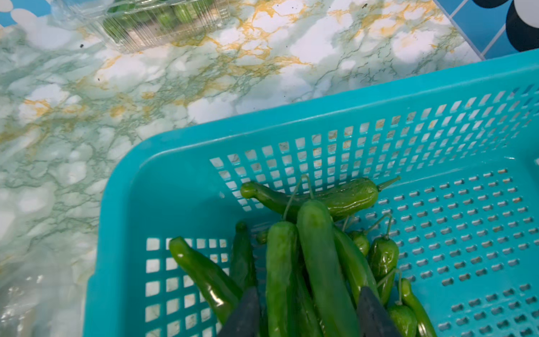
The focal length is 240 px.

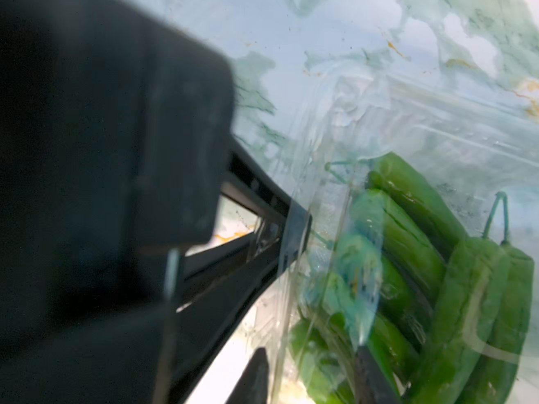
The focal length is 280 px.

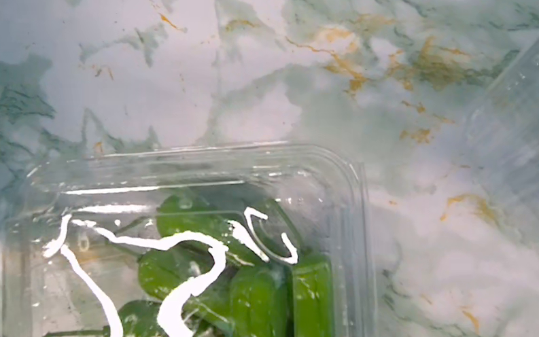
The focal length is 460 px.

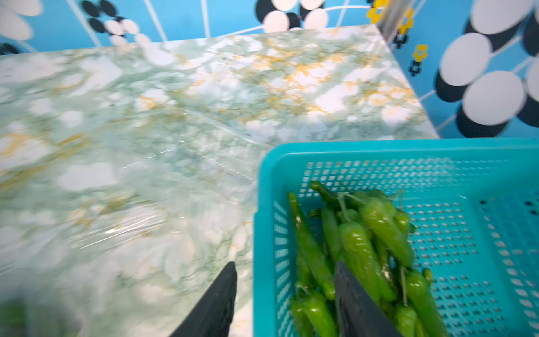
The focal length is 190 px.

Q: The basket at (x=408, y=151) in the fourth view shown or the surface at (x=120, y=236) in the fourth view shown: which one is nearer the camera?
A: basket at (x=408, y=151) in the fourth view shown
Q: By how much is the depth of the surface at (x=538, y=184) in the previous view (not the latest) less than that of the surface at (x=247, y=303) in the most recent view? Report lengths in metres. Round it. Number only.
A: 0.04
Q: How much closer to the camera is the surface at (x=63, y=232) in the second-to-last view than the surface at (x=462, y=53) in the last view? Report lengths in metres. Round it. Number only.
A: 0.09
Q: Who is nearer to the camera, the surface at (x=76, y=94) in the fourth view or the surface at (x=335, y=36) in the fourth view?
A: surface at (x=76, y=94) in the fourth view
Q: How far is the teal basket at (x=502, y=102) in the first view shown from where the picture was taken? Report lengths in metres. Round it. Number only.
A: 0.14
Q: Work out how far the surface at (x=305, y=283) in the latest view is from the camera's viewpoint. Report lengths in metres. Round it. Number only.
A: 0.17
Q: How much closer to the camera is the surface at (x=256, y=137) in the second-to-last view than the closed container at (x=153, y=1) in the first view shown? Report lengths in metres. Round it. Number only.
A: 0.06
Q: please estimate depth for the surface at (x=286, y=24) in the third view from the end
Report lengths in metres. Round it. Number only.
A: 0.17
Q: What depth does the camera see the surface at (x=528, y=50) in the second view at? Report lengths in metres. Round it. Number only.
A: 0.15
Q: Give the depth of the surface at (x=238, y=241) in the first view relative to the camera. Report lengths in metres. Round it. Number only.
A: 0.19
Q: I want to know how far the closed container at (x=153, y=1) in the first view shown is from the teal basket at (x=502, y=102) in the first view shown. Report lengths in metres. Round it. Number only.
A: 0.34
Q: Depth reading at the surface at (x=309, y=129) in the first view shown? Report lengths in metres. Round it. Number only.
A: 0.14
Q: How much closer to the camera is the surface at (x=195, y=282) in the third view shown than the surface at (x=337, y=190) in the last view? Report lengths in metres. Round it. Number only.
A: 0.04
